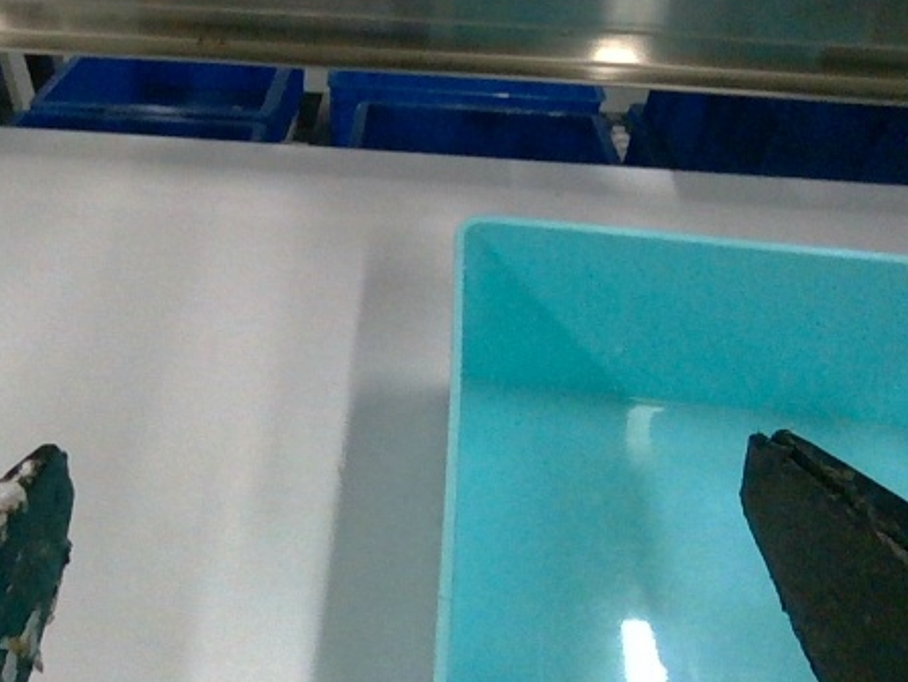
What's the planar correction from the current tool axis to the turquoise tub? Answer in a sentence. Depth aside, aligning with the turquoise tub needs a move of 9.9 cm right and 20.9 cm down.
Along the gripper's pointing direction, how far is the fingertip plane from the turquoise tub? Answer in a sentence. To be level with the turquoise tub, the gripper must still advance 13.3 cm.
